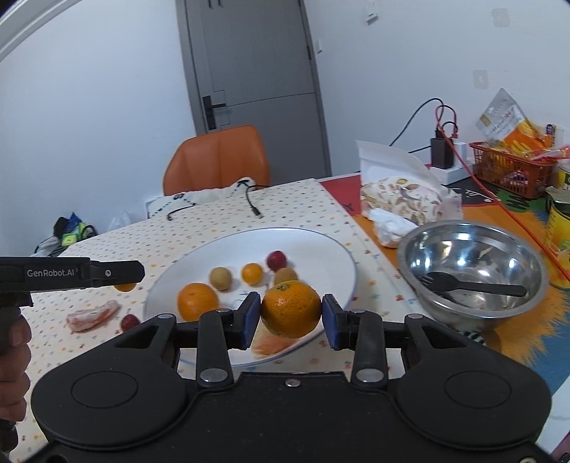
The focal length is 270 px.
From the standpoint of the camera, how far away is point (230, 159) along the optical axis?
101.5 centimetres

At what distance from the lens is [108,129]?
1.439 meters

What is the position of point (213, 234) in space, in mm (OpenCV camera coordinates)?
(-135, 0, 444)

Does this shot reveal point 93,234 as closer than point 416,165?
No

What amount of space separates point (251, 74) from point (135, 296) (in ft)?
5.566

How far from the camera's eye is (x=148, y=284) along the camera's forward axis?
332 mm

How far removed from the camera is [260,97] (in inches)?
64.11

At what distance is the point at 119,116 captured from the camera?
143.2cm

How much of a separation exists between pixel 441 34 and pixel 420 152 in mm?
461

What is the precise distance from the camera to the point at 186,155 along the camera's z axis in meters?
1.033

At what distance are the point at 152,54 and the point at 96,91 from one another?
1.606 ft

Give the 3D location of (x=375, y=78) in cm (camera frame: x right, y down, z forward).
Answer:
(37.0, -70.4, 100.7)

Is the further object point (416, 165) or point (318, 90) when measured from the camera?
point (318, 90)

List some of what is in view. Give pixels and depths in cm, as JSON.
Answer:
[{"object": "steel bowl", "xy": [472, 271], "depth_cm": 22.4}, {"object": "larger mandarin", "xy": [290, 308], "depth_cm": 11.9}]

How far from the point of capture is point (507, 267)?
0.193 metres

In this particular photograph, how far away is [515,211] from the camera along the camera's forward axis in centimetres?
35.5

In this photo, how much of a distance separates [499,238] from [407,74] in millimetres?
864
